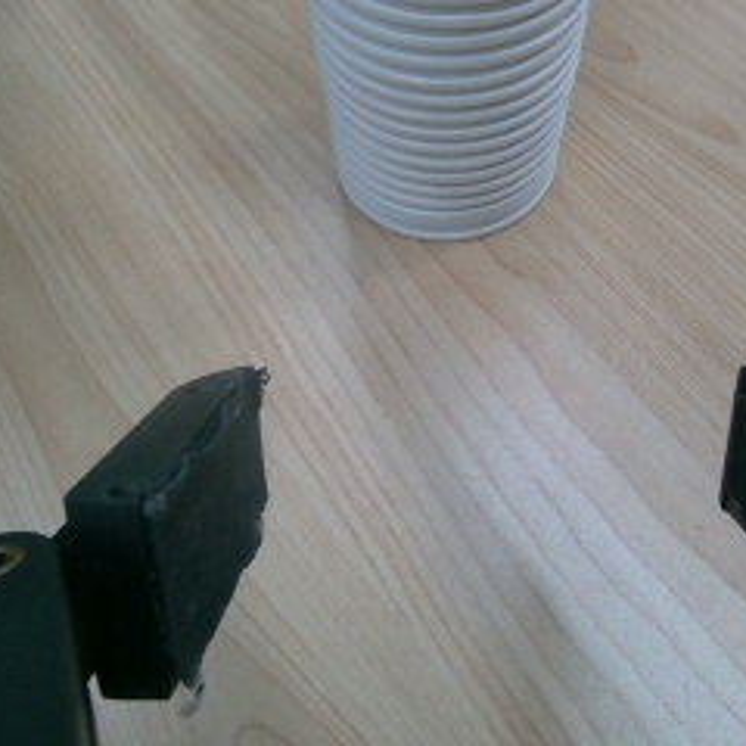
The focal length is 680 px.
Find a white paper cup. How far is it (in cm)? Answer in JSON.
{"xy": [449, 69], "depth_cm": 15.2}
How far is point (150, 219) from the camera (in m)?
0.21
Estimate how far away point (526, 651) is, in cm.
15.9
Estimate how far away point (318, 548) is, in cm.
17.0
